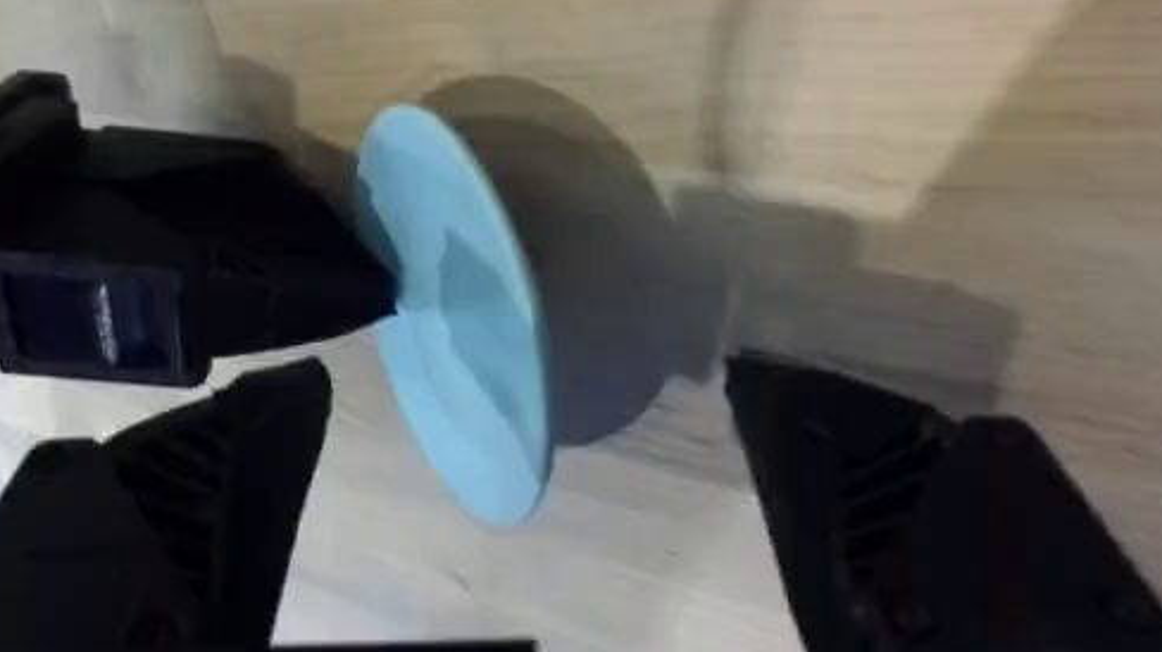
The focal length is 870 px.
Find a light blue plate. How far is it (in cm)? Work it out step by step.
Pixel: (460, 336)
Opposite edges: (427, 112), (490, 521)
Size in the image = √((490 - 427)² + (521 - 112)²) = 414 px
Physical size ≈ 11.1 cm
Distance from the camera = focal length × physical size / size in the image = 870 × 11.1 / 414 = 23.3 cm
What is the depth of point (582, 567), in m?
0.286
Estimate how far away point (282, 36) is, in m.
0.264
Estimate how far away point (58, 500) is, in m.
0.130
